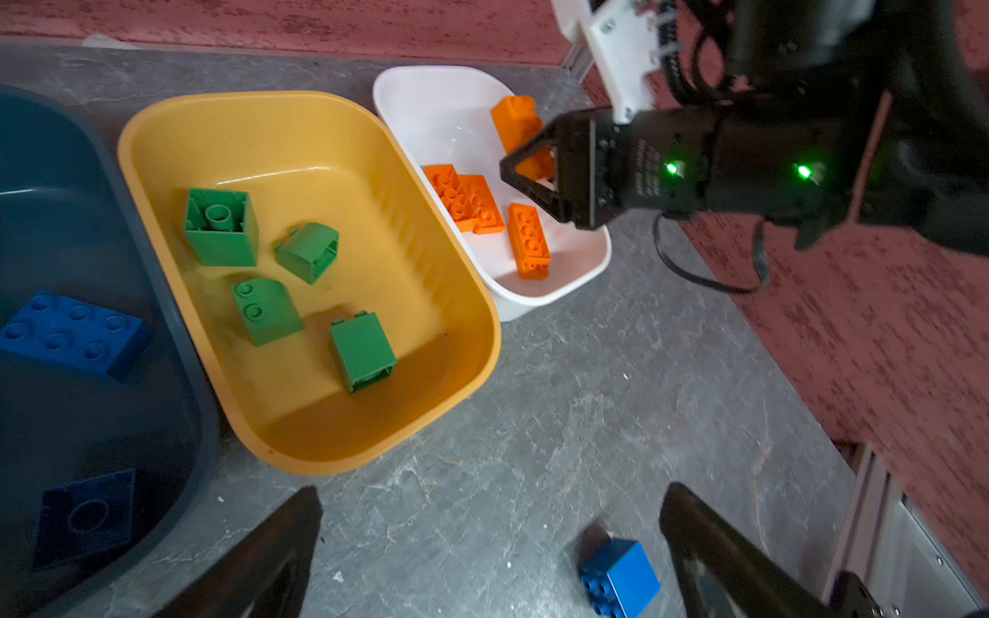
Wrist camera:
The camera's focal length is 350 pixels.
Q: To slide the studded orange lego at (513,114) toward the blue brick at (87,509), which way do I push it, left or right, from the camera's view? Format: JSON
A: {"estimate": "left"}
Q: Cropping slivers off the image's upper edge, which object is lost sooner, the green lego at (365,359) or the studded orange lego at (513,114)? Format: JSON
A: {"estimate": "the studded orange lego"}
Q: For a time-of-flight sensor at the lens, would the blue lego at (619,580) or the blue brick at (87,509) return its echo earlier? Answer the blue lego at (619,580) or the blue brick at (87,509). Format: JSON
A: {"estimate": "the blue brick"}
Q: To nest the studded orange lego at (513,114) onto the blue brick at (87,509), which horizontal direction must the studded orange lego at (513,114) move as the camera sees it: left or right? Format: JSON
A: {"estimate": "left"}
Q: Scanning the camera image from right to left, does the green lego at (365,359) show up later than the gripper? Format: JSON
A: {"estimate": "yes"}
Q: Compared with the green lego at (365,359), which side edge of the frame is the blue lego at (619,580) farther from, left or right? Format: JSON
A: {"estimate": "left"}
